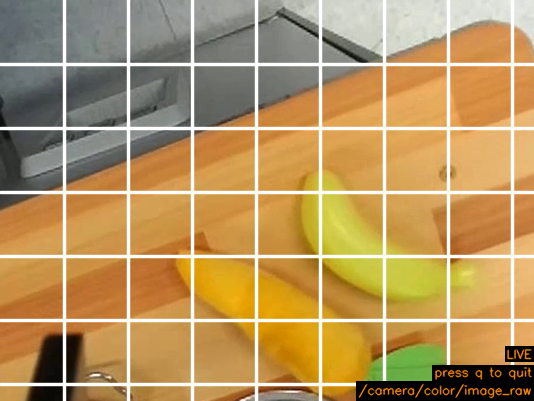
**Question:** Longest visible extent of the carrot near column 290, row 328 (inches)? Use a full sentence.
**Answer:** Measured along its longest side, the carrot near column 290, row 328 is about 4.2in.

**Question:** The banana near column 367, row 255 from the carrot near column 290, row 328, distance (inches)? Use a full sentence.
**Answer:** The 3D distance between the banana near column 367, row 255 and the carrot near column 290, row 328 comes to 2.0in.

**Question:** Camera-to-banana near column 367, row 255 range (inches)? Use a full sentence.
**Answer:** From the viewpoint of this photo, the banana near column 367, row 255 is 16.5in away.

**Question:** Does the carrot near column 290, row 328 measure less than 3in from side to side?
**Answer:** yep

